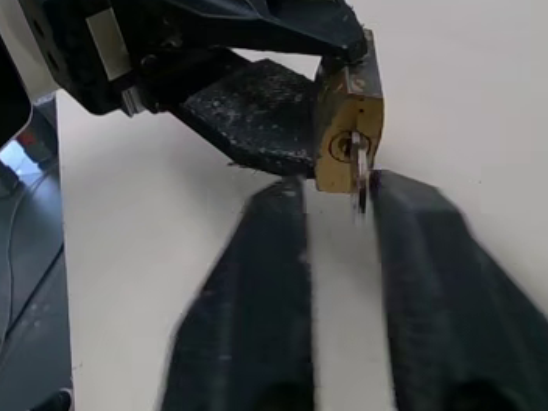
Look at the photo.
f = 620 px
**Question:** does the surface at (323, 164) sit further than 300 millimeters away from the lens
**Answer:** no

**Question:** does the surface at (133, 106) sit further than 93 millimeters away from the lens
**Answer:** yes

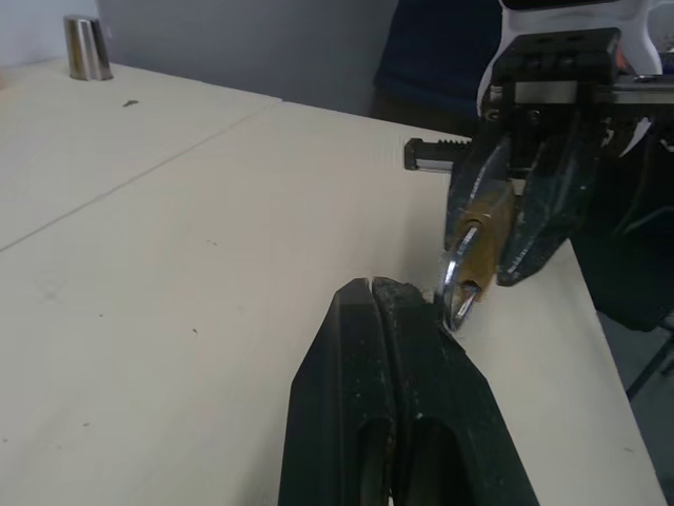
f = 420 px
**Question:** does the surface at (51, 443) sit further than 400 millimeters away from the lens
**Answer:** no

**Question:** does the surface at (186, 325) sit further than 500 millimeters away from the lens
**Answer:** no

